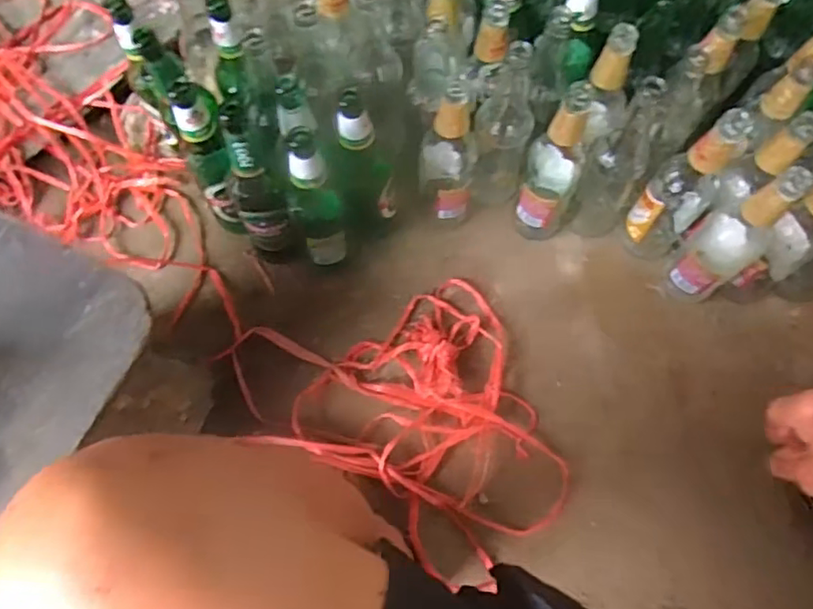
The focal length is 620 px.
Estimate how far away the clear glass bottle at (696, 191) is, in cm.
72.5
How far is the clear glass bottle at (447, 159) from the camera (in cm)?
75.6
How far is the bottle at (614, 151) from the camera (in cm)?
73.4
